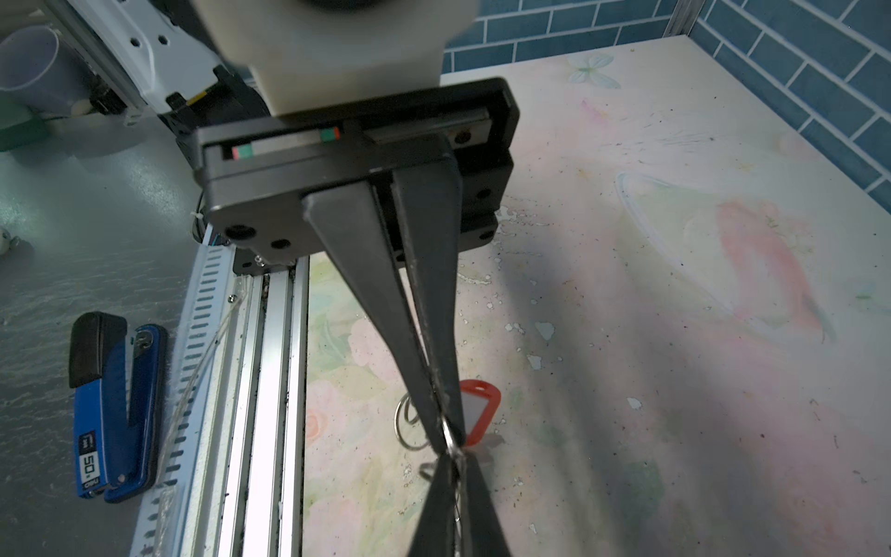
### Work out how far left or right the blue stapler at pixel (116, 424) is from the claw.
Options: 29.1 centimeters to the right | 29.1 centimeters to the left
29.1 centimeters to the left

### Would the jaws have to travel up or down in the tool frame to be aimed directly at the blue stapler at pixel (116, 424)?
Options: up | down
down

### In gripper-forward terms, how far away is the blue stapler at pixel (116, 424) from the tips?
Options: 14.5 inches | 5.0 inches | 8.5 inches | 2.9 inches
5.0 inches

